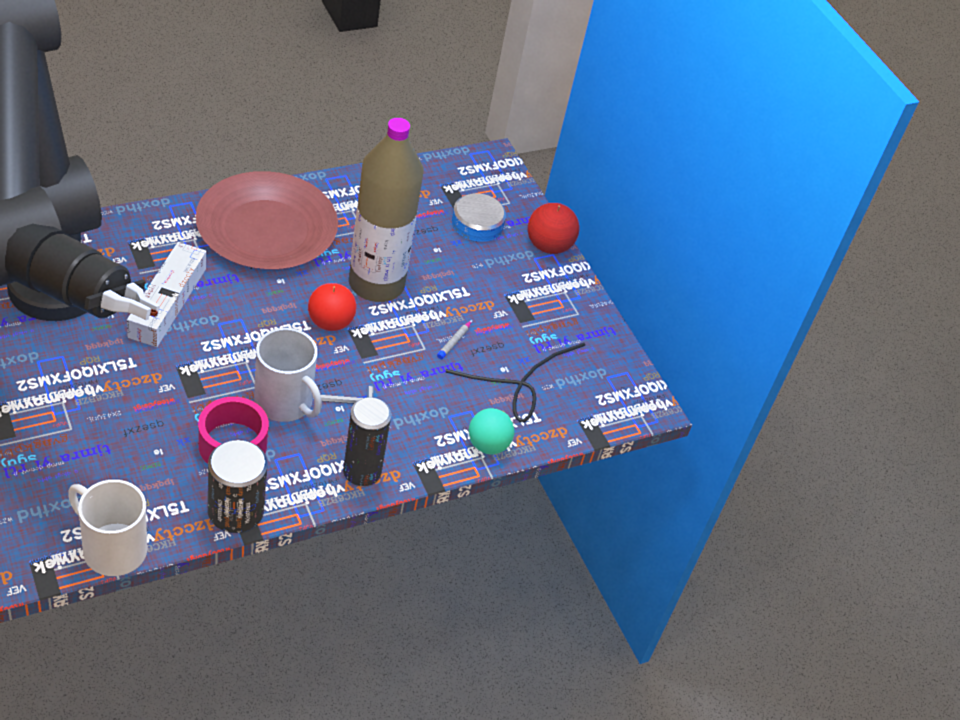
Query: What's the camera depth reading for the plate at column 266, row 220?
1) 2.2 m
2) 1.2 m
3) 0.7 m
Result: 1)
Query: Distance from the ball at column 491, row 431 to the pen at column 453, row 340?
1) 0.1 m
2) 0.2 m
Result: 2)
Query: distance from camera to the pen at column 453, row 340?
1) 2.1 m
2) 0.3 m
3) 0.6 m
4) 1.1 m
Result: 1)
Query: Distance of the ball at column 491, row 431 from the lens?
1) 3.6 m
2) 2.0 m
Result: 2)
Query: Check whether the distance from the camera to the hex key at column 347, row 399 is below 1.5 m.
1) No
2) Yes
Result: 1)
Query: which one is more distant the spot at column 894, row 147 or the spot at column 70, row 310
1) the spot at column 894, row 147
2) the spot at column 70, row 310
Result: 2)
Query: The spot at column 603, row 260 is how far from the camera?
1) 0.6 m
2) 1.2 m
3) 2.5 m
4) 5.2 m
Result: 3)
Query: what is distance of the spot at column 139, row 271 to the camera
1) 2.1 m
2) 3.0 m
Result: 1)
